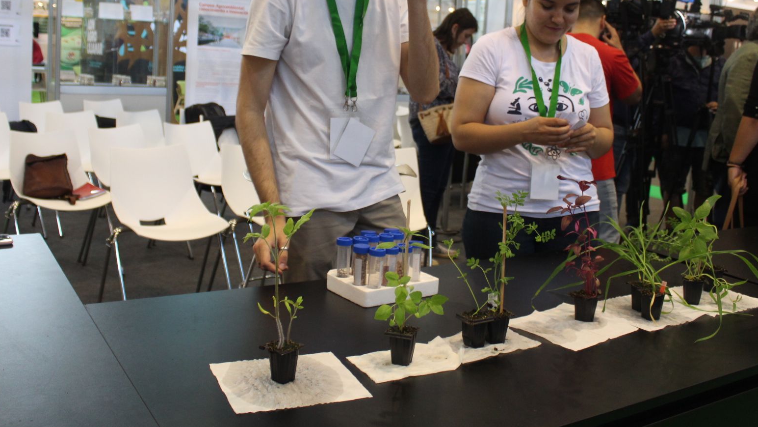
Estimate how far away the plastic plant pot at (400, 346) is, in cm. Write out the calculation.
Edges: (406, 325), (406, 366)
Real size ≈ 6.0 cm
Size in pixels = 366 - 325 = 41 px
Focal length ≈ 730 px
Depth = focal length * real size / size in pixels = 730 * 6.0 / 41 = 106.8 cm
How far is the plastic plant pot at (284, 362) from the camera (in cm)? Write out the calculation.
Edges: (284, 343), (284, 384)
Real size ≈ 5.5 cm
Size in pixels = 384 - 343 = 41 px
Depth = focal length * real size / size in pixels = 730 * 5.5 / 41 = 97.9 cm
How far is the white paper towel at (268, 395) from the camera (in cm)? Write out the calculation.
Edges: (210, 364), (371, 396)
Real size ≈ 22.2 cm
Size in pixels = sqrt((371 - 210)^2 + (396 - 364)^2) = 164 px
Depth = focal length * real size / size in pixels = 730 * 22.2 / 164 = 98.8 cm
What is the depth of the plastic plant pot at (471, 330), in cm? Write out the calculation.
Edges: (470, 314), (470, 347)
Real size ≈ 5.3 cm
Size in pixels = 347 - 314 = 33 px
Depth = focal length * real size / size in pixels = 730 * 5.3 / 33 = 117.2 cm
